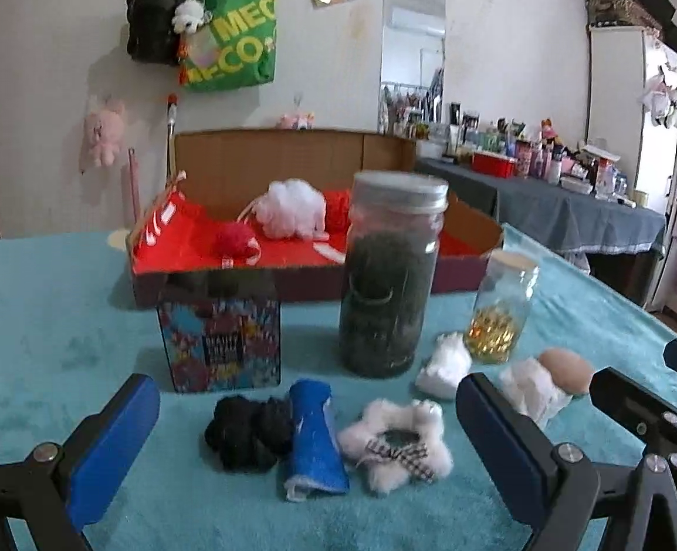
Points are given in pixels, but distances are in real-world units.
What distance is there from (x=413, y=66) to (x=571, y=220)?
892mm

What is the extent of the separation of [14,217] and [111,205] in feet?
1.780

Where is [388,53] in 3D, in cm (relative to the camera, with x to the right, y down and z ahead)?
(22.3, -90.9, 127.4)

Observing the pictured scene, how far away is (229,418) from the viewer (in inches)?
6.04

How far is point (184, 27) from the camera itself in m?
0.861

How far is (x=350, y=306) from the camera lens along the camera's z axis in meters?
0.227

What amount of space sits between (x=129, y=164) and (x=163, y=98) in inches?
11.43

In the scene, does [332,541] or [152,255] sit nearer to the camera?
[332,541]

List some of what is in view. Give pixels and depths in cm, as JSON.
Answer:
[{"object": "box", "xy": [305, 194], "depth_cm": 45.1}]

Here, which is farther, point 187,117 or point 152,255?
point 187,117

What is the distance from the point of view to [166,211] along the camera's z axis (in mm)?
410

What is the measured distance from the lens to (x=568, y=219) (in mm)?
959

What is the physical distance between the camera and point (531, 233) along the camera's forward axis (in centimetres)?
95.0

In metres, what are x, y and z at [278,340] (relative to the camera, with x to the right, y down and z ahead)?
(-0.034, 0.038, 0.205)

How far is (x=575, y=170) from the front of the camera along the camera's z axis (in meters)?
1.323

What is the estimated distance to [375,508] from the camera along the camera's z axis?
14.4 cm

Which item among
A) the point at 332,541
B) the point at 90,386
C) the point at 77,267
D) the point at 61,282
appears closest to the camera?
the point at 332,541

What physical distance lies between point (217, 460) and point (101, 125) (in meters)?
1.360
